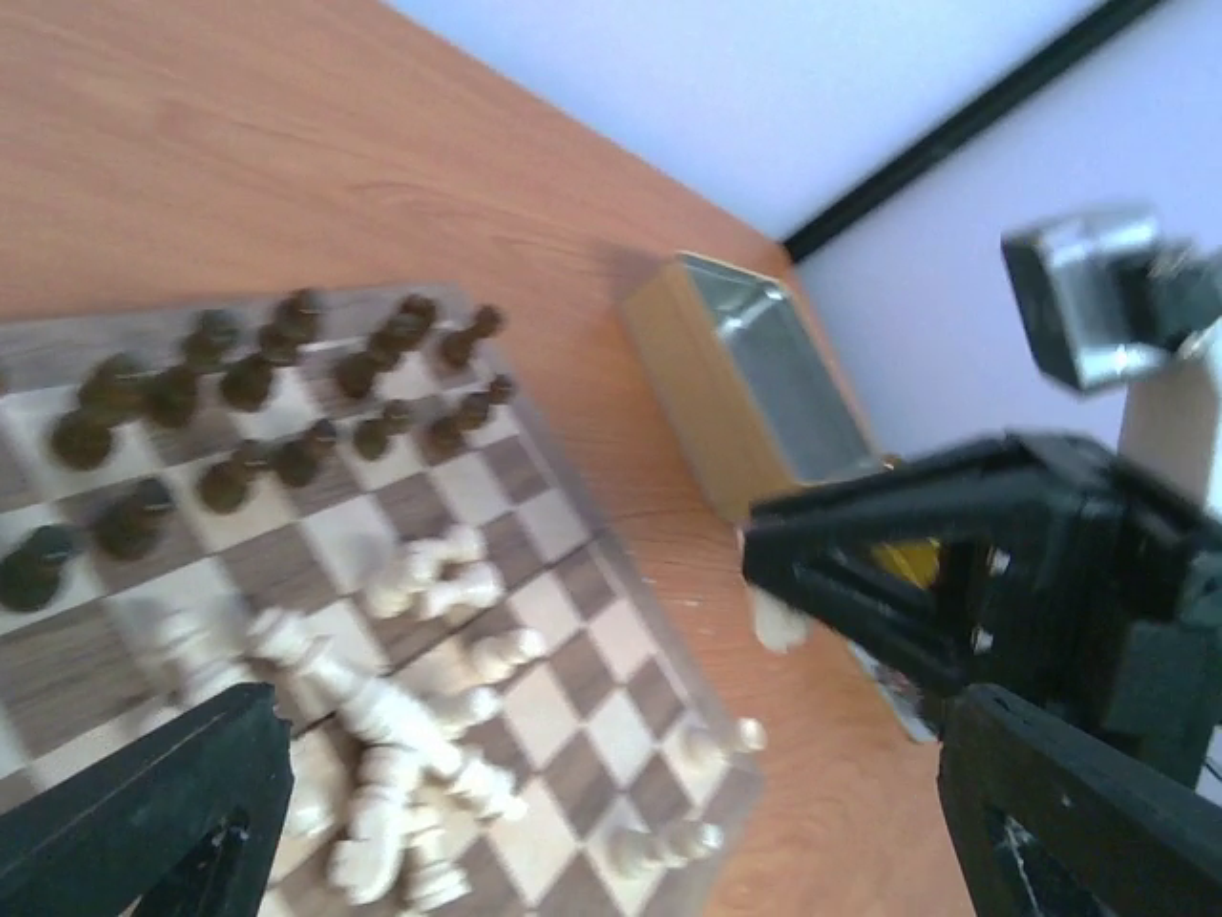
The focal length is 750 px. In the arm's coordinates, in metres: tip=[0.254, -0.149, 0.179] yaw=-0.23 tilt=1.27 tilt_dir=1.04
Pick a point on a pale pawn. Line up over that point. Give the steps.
Pale pawn: pixel (499, 654)
Going straight down, the gripper lands at: (188, 899)
Error right in the picture ≈ 0.071 m
Error up in the picture ≈ 0.082 m
Picture right, in the arm's axes = (cos(yaw), sin(yaw)) = (cos(-0.23), sin(-0.23)) = (0.974, -0.228)
Picture up, in the arm's axes = (-sin(yaw), cos(yaw)) = (0.228, 0.974)
Move = error right × picture right + error up × picture up = 0.071 × (0.974, -0.228) + 0.082 × (0.228, 0.974) = (0.088, 0.064) m
New position = tip + move = (0.254, -0.149) + (0.088, 0.064) = (0.342, -0.085) m
Length of the move = √(0.088² + 0.064²) = 0.109 m
Lined up before moving (within 0.02 m)? 0.109 ≥ 0.02, so no
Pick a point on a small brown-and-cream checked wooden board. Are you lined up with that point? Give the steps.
Small brown-and-cream checked wooden board: pixel (592, 721)
Going straight down, the gripper lands at: (188, 899)
Error right in the picture ≈ 0.129 m
Error up in the picture ≈ 0.080 m
Picture right, in the arm's axes = (cos(yaw), sin(yaw)) = (cos(-0.23), sin(-0.23)) = (0.974, -0.228)
Picture up, in the arm's axes = (-sin(yaw), cos(yaw)) = (0.228, 0.974)
Move = error right × picture right + error up × picture up = 0.129 × (0.974, -0.228) + 0.080 × (0.228, 0.974) = (0.144, 0.049) m
New position = tip + move = (0.254, -0.149) + (0.144, 0.049) = (0.398, -0.100) m
Length of the move = √(0.144² + 0.049²) = 0.152 m
Lined up (within 0.02 m)? 0.152 ≥ 0.02, so no
